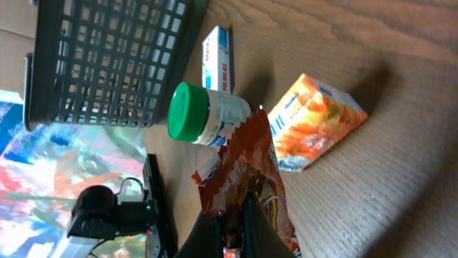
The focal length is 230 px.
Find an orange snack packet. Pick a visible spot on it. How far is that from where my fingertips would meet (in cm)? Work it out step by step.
Where the fingertips would meet: pixel (226, 213), depth ≈ 9.5 cm
Orange snack packet: pixel (317, 113), depth ≈ 14.6 cm
Forward = object depth - fingertip depth = 14.6 - 9.5 = 5.1 cm
Right of the fingertips ≈ 5.7 cm
Down from the fingertips ≈ -4.4 cm
Straight-line distance = √(forward² + right² + down²) = √(5.1² + 5.7² + (-4.4)²) = 8.8 cm
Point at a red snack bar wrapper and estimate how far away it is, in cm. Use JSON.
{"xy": [239, 172], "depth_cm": 9.1}
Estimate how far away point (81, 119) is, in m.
0.493
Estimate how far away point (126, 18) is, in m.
0.417
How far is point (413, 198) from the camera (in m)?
0.131
